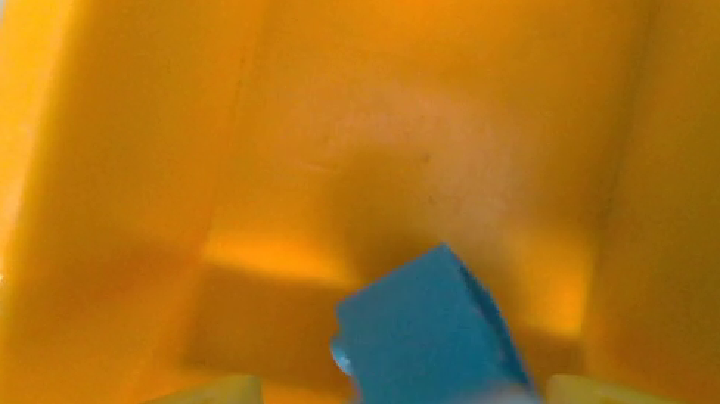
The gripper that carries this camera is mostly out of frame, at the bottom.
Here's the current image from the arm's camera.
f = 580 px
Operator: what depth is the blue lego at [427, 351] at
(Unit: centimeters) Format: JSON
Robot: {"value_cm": 10.5}
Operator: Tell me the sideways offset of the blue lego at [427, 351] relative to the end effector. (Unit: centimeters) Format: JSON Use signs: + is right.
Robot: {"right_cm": 0.4}
